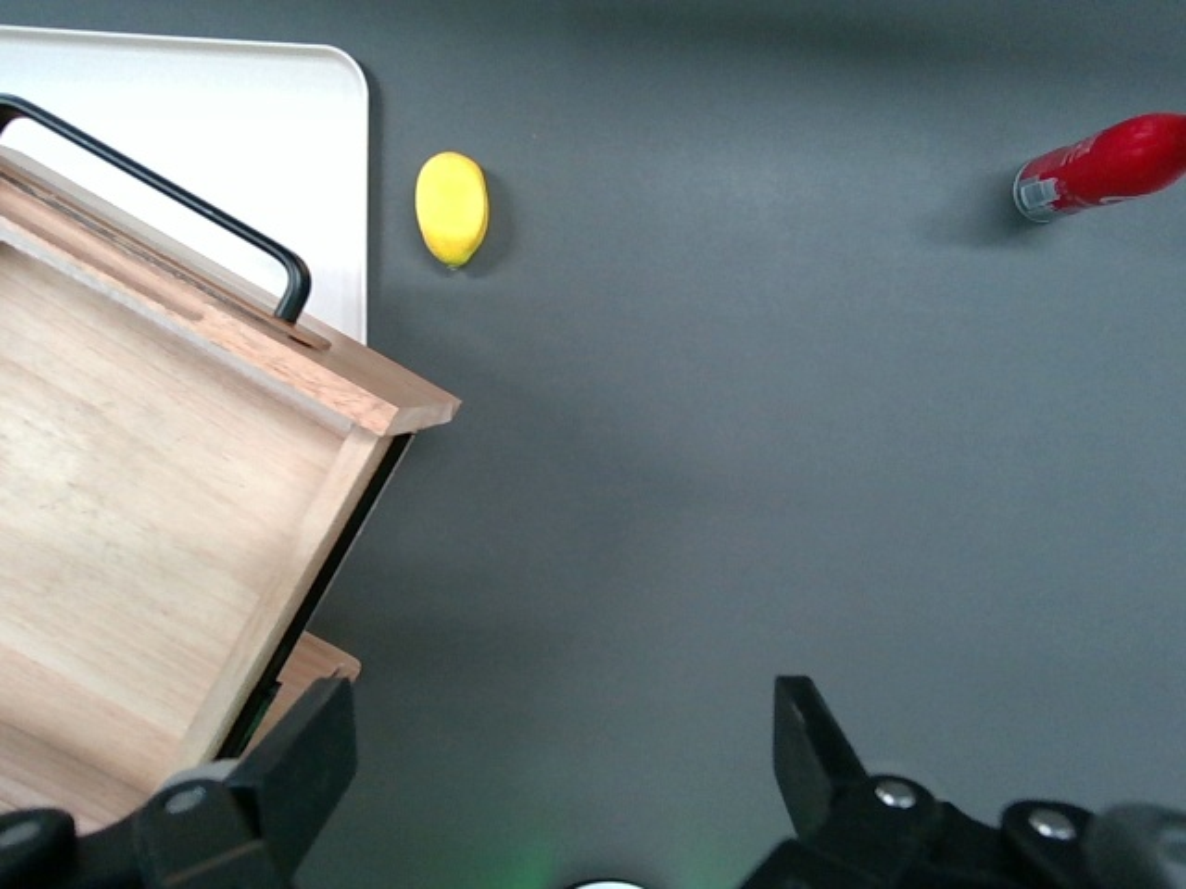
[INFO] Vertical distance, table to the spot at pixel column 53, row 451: 21.0 cm.
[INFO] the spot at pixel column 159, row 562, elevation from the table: 21.1 cm.
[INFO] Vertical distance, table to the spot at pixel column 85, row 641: 21.1 cm.
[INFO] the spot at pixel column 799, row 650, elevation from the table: 0.0 cm.
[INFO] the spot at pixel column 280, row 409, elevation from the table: 20.7 cm.
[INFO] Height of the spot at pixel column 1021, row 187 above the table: 1.6 cm.
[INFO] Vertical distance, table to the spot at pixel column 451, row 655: 0.0 cm.
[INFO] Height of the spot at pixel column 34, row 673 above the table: 21.2 cm.
